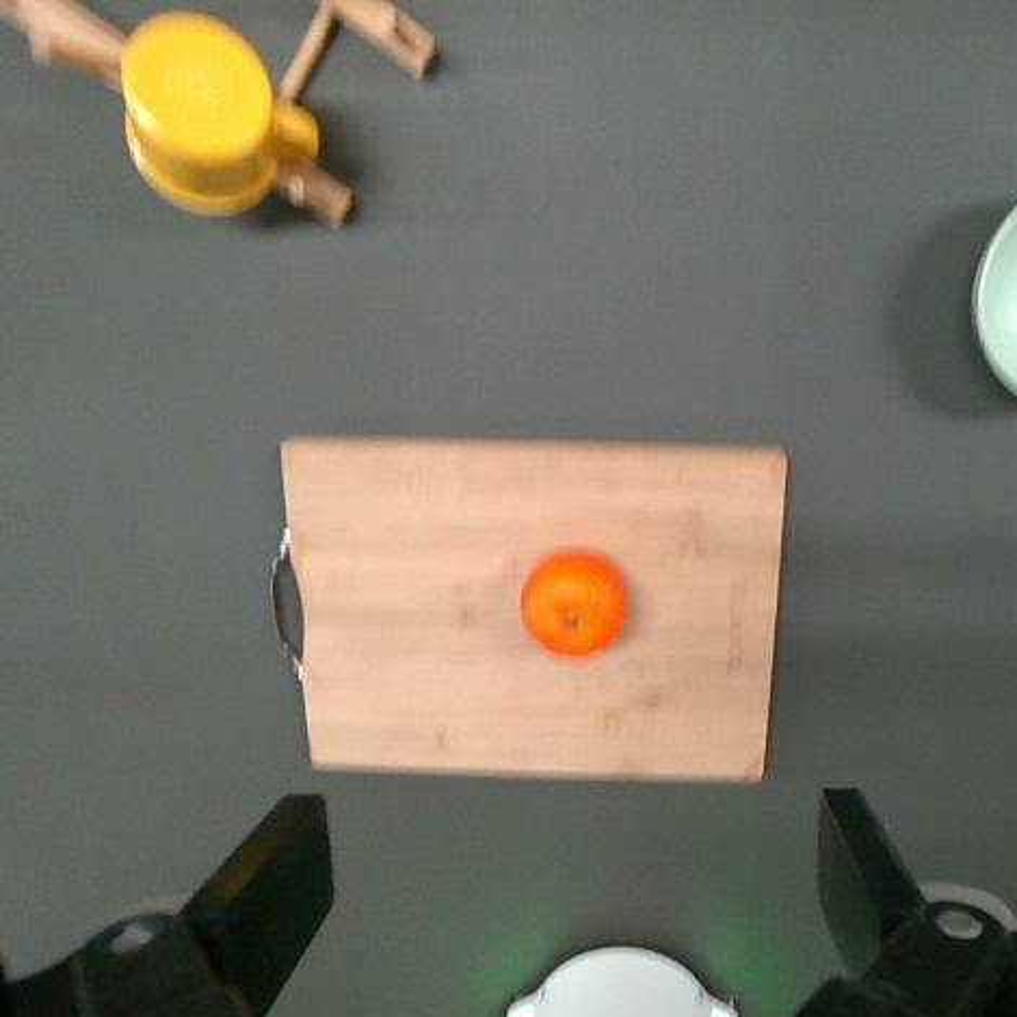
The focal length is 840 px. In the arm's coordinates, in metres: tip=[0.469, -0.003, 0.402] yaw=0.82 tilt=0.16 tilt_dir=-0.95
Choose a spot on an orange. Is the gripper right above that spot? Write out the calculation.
Orange: at (572, 604)
Spot straight below the gripper: (632, 476)
Gap right in the picture ~ -0.036 m
Gap up in the picture ~ -0.069 m
Picture right, in the arm's axes = (cos(yaw), sin(yaw)) = (cos(0.82), sin(0.82)) = (0.682, 0.731)
Picture up, in the arm's axes = (-sin(yaw), cos(yaw)) = (-0.731, 0.682)
Move = gap right * picture right + gap up * picture up = -0.036 * (0.682, 0.731) + (-0.069) * (-0.731, 0.682) = (0.026, -0.073) m
Target = tip + move = (0.469, -0.003) + (0.026, -0.073) = (0.495, -0.076) m
Length of the move = sqrt(0.026**2 + (-0.073)**2) = 0.077 m
Lined up (within 0.02 m)? 0.077 >= 0.02, so no
